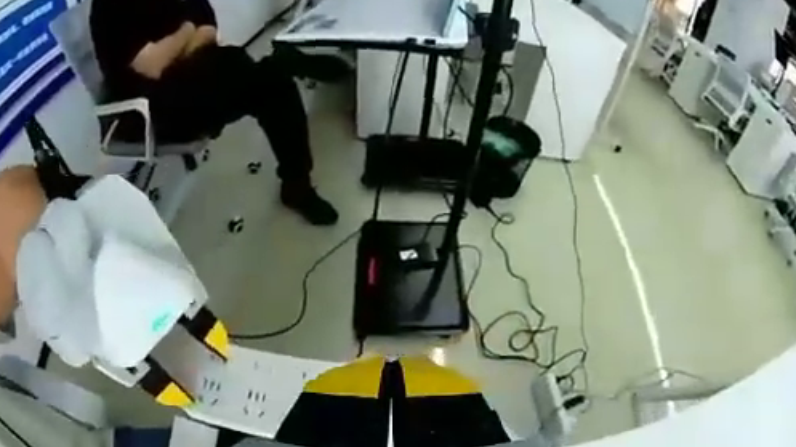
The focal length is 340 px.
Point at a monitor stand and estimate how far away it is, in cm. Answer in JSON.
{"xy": [398, 252], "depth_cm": 116.2}
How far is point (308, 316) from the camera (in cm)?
104.6
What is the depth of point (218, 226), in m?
1.26
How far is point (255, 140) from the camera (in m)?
1.66
